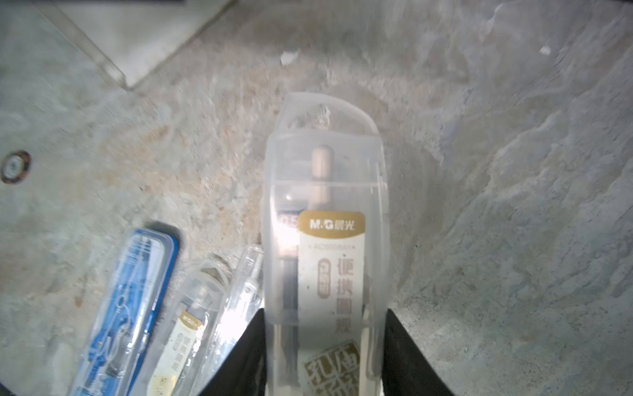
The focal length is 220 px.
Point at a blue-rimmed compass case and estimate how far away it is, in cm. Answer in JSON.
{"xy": [130, 303], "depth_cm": 19.4}
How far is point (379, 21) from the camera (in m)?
0.234
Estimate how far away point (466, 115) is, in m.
0.204
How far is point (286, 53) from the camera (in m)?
0.243
